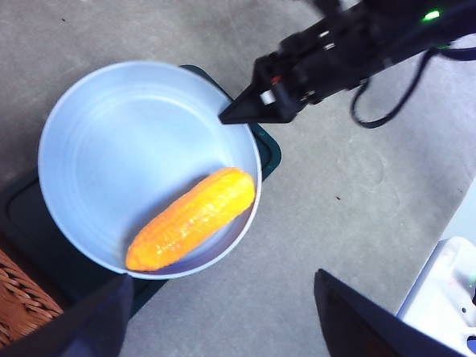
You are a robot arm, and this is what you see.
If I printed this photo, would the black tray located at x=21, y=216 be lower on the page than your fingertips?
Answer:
No.
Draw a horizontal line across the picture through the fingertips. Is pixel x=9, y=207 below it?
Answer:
No.
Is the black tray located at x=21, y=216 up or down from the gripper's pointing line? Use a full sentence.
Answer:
To aim directly at the black tray located at x=21, y=216, the end effector must shift, in its own frame, down.
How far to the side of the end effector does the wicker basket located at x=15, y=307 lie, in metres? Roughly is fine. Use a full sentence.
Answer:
I need to move sideways to line up with the wicker basket located at x=15, y=307, and the move is 0.16 metres left.
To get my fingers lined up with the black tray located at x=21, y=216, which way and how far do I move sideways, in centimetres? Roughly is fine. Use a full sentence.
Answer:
For the fingers to line up with the black tray located at x=21, y=216, the hand should shift 19 centimetres left.
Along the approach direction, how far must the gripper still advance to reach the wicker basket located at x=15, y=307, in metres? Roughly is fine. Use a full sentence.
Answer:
Projected onto the approach axis, the distance from the fingertips to the wicker basket located at x=15, y=307 comes to 0.12 metres.
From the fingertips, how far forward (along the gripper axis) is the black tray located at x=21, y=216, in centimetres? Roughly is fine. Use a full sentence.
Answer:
Measured along the approach axis, the fingertips are short of the black tray located at x=21, y=216 by 20 centimetres.
